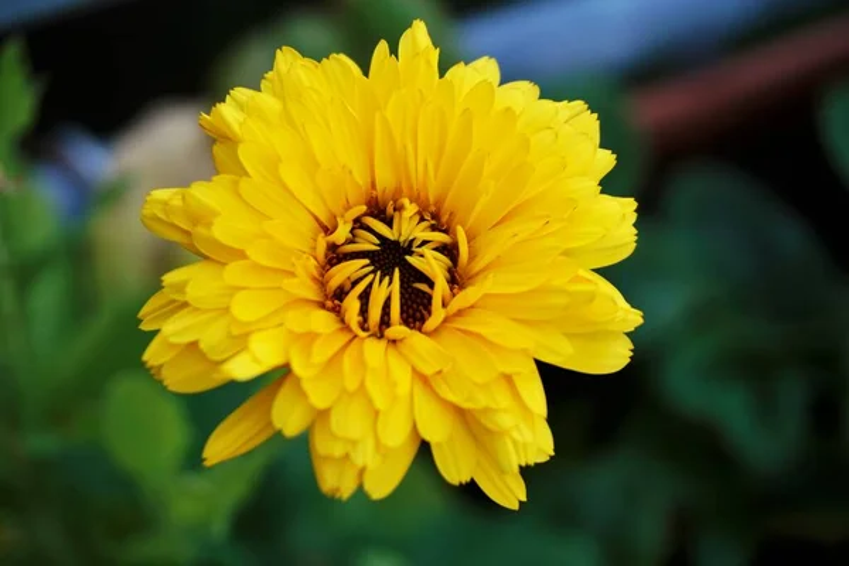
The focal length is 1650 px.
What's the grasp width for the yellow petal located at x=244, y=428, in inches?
~0.2in

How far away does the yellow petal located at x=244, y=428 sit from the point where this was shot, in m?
~0.222m

